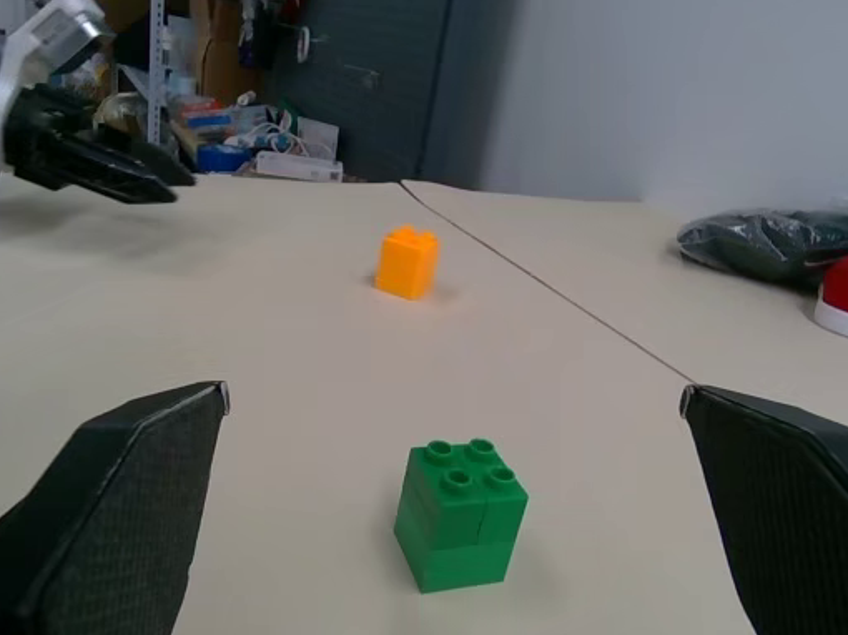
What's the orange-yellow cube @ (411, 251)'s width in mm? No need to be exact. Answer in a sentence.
It measures about 37 millimeters.
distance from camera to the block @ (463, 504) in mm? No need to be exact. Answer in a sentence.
I'd estimate 199 millimeters.
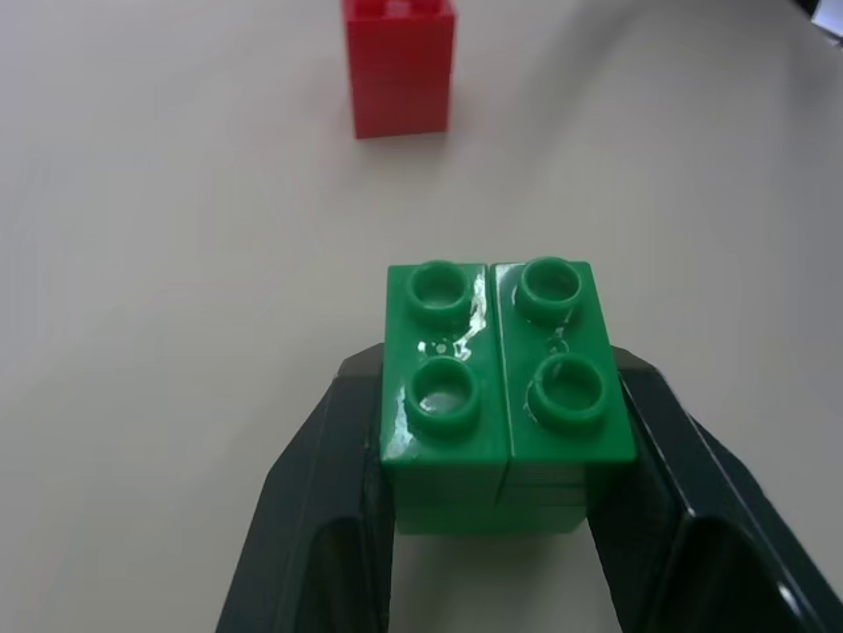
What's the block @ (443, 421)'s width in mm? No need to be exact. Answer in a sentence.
It measures about 16 millimeters.
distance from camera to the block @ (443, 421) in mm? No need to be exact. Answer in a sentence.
I'd estimate 65 millimeters.
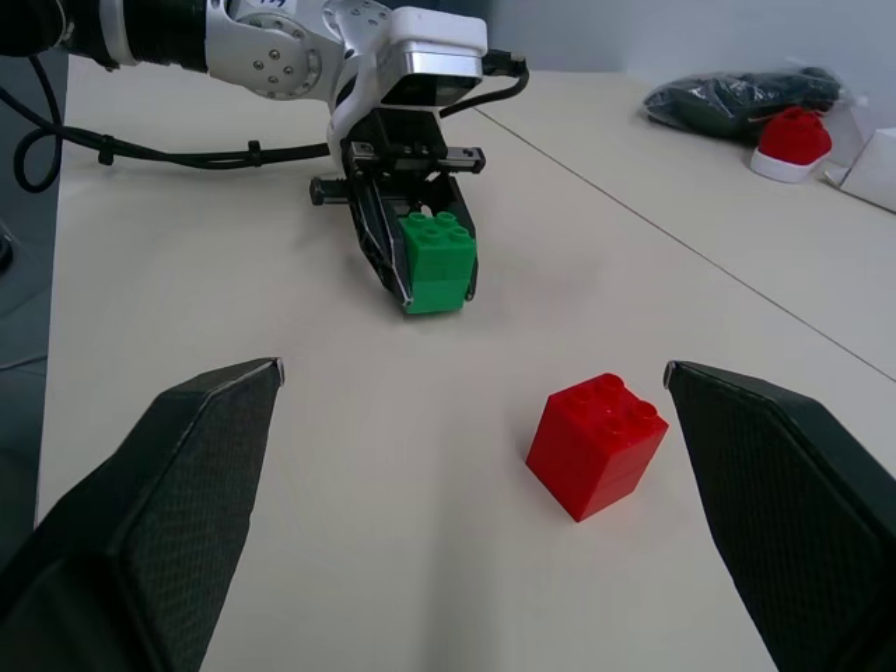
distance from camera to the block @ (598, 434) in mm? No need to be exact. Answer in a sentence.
I'd estimate 180 millimeters.
